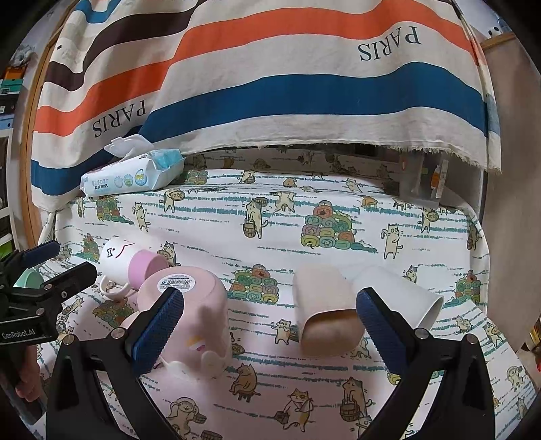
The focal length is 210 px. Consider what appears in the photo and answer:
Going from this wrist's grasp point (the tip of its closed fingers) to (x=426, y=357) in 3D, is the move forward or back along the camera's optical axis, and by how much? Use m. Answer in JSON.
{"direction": "back", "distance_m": 0.082}

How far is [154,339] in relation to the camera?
0.07 m

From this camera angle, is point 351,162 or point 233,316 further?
point 351,162

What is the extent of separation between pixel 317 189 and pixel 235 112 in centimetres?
18.2

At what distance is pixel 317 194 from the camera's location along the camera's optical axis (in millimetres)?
275

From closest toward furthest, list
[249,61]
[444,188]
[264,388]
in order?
[264,388] < [249,61] < [444,188]

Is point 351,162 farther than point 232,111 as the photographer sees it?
Yes

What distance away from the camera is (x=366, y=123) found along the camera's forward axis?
0.26 m

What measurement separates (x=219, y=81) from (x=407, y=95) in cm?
28.8

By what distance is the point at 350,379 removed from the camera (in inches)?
6.10

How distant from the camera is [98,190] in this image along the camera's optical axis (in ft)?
0.92

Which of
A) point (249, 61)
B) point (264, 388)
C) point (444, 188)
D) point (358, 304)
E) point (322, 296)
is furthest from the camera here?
point (444, 188)

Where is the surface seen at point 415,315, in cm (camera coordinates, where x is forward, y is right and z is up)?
(15.2, 14.0, -8.4)

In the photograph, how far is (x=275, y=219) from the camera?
275 millimetres

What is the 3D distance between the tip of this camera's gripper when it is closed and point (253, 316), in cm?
15.3

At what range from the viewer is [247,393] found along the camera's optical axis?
146 mm

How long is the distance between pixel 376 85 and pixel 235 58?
22.5cm

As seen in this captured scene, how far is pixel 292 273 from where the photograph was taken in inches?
11.38

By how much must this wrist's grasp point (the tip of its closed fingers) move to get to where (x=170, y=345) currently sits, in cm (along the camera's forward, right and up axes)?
(0.6, -8.2, -5.8)

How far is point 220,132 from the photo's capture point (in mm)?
323

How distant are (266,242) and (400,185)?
0.752 ft

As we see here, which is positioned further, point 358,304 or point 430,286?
point 430,286

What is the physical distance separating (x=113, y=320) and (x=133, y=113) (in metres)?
0.37

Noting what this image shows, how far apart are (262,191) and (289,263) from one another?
4.23 inches

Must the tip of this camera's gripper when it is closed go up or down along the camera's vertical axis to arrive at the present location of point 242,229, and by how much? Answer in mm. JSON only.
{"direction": "up", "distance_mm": 35}

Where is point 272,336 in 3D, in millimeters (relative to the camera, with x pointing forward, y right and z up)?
(224, 2, -128)

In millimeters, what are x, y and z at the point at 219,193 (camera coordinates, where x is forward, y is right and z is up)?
(280, -71, 48)
